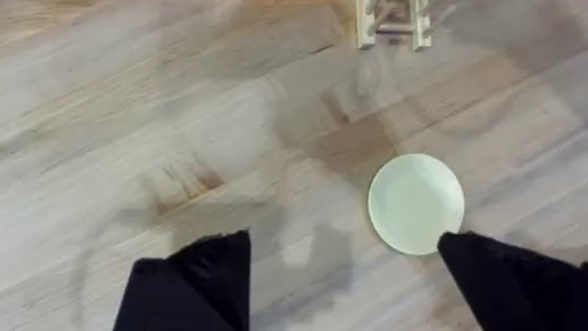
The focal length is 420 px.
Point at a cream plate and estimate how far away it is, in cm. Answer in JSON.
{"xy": [416, 204], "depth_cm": 47.7}
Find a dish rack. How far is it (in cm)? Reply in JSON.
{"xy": [393, 21], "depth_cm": 49.5}
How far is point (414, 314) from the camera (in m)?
0.471
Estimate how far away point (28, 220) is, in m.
0.425
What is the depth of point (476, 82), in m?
0.503
